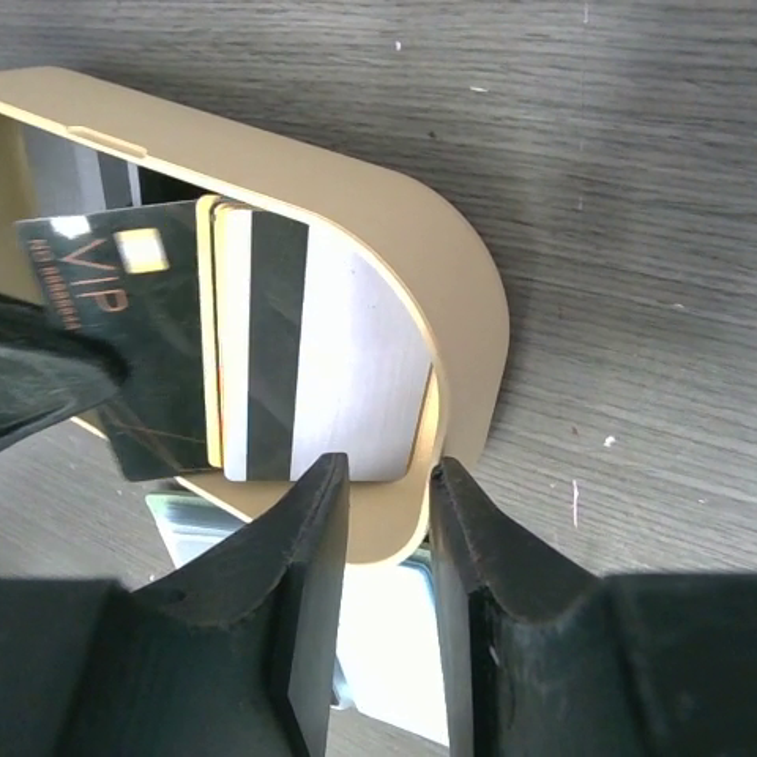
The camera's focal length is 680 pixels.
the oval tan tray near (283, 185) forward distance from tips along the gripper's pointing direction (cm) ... 4.3
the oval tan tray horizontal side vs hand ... left
